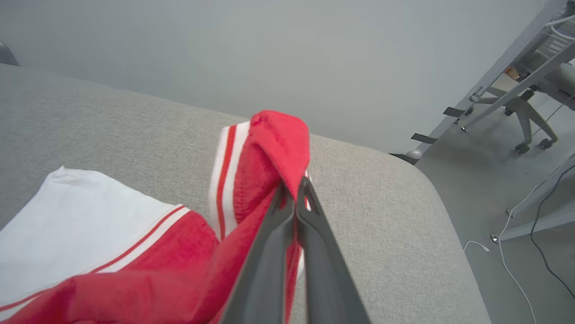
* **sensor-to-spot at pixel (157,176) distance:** 0.243 m
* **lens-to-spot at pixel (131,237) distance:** 0.196 m
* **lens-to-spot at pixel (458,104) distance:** 0.497 m
